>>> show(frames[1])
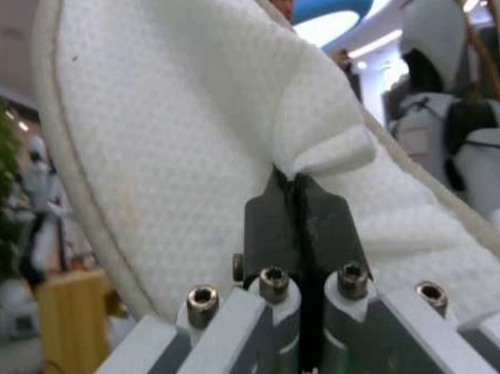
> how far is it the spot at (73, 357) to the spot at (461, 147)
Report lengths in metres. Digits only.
2.00
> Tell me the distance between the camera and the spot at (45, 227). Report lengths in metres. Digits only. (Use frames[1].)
3.45
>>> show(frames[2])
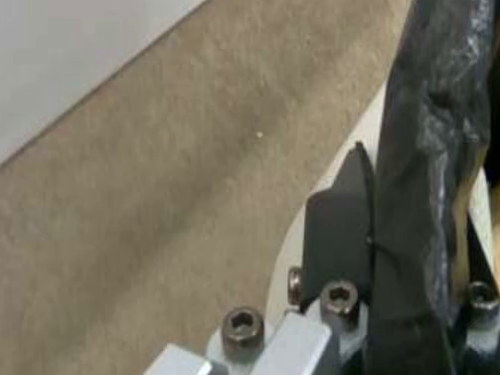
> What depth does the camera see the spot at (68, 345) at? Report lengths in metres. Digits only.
0.46
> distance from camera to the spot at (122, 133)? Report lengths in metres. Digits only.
0.51
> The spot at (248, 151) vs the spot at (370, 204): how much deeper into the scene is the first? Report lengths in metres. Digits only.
0.42
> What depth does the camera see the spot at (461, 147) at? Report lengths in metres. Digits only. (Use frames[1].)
0.77
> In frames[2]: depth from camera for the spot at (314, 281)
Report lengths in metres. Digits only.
0.10
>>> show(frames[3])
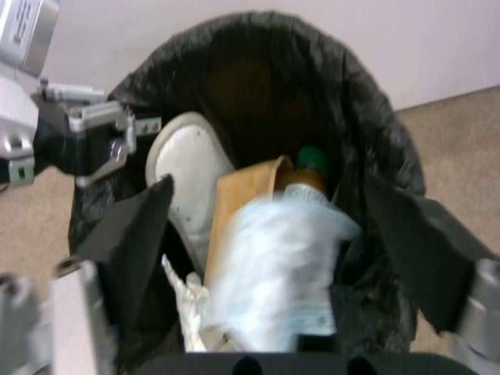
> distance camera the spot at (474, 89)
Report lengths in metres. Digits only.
0.67
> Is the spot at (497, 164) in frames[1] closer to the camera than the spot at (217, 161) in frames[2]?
No.
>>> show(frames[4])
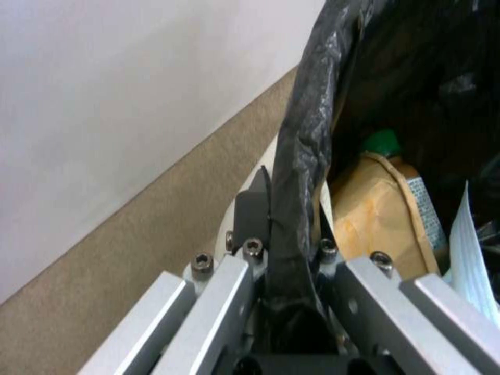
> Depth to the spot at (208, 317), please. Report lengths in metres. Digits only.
0.07
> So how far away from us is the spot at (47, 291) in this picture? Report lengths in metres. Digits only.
0.41
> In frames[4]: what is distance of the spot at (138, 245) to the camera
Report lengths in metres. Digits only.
0.46
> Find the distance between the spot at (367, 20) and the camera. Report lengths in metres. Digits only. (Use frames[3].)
0.45
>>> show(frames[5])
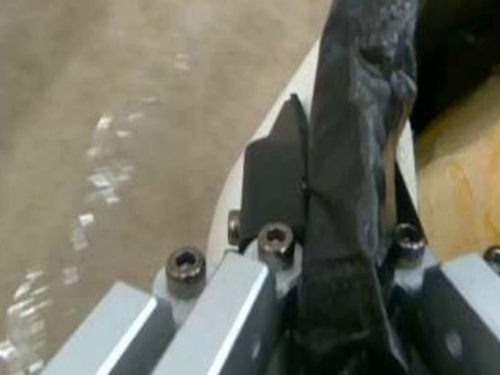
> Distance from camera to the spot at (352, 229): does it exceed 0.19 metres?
No.
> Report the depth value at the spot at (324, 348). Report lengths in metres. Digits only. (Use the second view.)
0.08
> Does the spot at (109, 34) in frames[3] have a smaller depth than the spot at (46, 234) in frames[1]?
Yes.
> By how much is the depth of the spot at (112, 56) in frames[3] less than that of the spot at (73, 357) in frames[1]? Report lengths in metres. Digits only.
1.54
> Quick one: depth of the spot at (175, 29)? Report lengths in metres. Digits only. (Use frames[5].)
0.50
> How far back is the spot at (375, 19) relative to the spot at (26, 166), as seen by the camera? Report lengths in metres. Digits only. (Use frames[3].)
0.30
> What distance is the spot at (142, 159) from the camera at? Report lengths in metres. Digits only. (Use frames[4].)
0.44
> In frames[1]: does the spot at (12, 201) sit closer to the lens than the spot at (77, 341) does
No.
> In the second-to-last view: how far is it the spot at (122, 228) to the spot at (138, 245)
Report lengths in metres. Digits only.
0.04
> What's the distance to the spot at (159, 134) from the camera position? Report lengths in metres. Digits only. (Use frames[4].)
0.44
